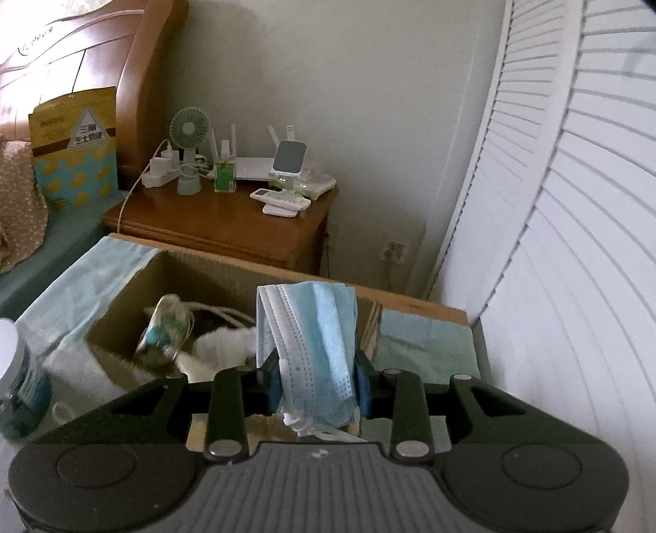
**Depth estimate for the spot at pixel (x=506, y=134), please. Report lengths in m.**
Somewhere near 0.509 m.

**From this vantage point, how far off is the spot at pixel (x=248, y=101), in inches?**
Around 31.4 in.

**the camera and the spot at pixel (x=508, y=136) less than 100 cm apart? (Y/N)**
Y

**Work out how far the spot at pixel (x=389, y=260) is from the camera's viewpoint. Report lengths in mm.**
The spot at pixel (x=389, y=260) sits about 982 mm away.

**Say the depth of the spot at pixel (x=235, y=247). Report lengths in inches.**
Depth: 21.9 in.

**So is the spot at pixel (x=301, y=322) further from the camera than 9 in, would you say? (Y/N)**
N

